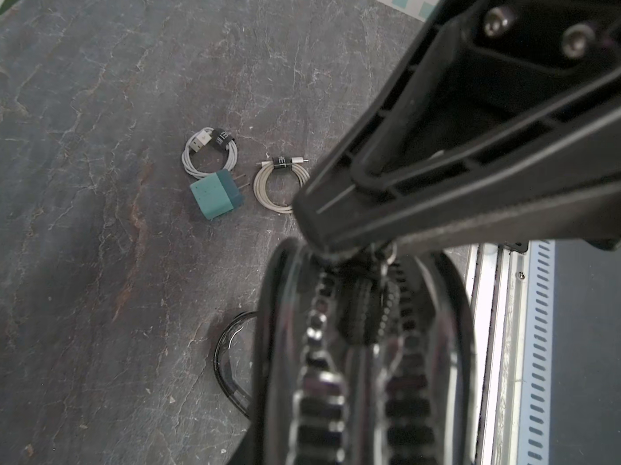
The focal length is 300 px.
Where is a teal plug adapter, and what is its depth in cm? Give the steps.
Position in the image: (216, 193)
Endpoints: (197, 203), (247, 179)
Apparent size = √((247 - 197)² + (203 - 179)²) = 55 px
Real size ≈ 6.8 cm
Depth = focal length × real size / apparent size = 300 × 6.8 / 55 = 37.1 cm
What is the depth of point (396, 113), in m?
0.071
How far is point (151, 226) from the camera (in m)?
0.344
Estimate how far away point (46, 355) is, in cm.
28.4
